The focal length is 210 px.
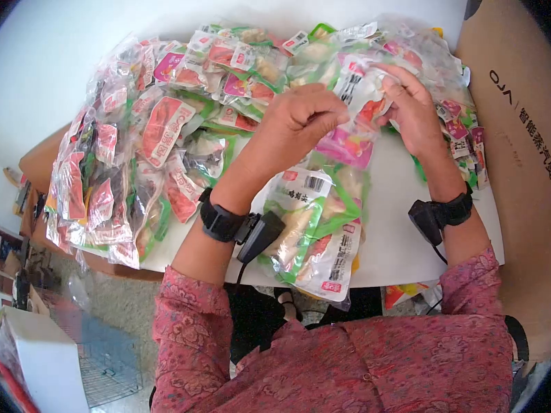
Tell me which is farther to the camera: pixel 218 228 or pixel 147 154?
pixel 147 154

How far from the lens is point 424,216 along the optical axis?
0.768 feet

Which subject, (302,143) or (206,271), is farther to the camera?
(206,271)

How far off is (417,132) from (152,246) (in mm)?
421

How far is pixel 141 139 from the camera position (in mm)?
328

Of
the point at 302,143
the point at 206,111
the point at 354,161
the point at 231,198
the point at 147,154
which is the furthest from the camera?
the point at 206,111

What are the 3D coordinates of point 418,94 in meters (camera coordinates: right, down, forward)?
(0.171, -0.133, 0.182)

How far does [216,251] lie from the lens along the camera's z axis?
0.776 feet

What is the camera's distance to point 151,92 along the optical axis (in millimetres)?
346

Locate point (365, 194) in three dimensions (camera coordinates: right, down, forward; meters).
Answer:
(0.124, -0.017, 0.274)

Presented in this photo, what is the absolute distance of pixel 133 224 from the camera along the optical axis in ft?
0.97

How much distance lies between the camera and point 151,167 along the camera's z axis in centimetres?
33.4

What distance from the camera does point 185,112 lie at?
34.6 centimetres

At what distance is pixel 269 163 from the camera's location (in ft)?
0.67

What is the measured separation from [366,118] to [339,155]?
0.06 m

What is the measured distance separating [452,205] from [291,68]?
1.421ft

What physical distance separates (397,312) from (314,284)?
89.9 centimetres

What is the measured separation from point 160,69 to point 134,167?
0.645 feet

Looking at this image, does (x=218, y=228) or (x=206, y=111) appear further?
(x=206, y=111)

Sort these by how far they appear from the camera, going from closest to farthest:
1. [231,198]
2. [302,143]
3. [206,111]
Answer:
1. [302,143]
2. [231,198]
3. [206,111]

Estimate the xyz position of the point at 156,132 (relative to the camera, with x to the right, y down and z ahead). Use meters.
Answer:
(-0.217, -0.137, 0.327)

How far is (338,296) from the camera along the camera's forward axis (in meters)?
0.23

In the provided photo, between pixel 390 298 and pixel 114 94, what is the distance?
1.20 meters
